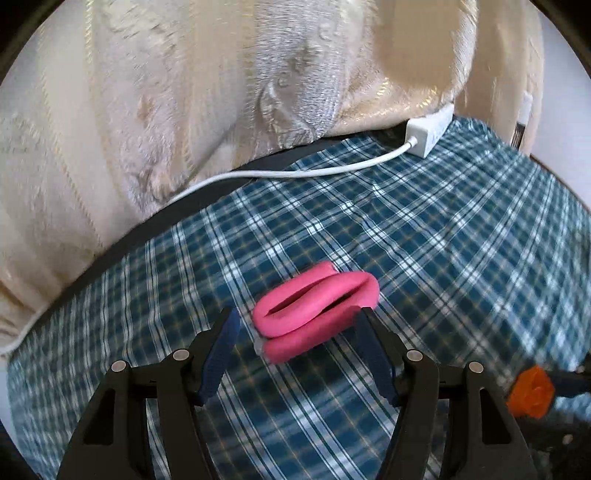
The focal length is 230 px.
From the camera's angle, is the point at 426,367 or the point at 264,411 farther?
the point at 264,411

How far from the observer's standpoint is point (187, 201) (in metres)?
0.24

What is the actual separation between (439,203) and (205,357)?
221 mm

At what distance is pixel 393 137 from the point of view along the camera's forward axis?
26.1cm

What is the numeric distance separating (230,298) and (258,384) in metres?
0.07

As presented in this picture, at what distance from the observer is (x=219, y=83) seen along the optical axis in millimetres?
151

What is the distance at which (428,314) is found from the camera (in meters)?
0.13

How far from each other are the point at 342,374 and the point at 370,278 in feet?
0.20

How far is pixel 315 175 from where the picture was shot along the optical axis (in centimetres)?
22.8

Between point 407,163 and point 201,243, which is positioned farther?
point 407,163

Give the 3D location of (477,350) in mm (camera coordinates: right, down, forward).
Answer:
(119, 66, 103)

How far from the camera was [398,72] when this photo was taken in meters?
0.21

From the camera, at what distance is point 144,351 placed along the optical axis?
0.455ft

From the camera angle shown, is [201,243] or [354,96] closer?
[201,243]

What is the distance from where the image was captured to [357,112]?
245 millimetres

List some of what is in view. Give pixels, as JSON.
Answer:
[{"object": "folded pink band", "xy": [314, 308]}]

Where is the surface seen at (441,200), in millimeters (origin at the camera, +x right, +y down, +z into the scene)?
(142, -49, 187)

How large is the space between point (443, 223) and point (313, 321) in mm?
143
